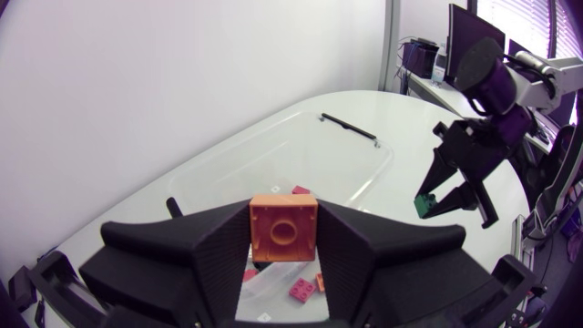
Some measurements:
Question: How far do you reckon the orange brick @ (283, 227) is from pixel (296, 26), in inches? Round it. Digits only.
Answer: 29

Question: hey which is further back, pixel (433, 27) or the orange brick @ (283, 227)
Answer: pixel (433, 27)

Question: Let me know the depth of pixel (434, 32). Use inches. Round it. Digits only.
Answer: 46

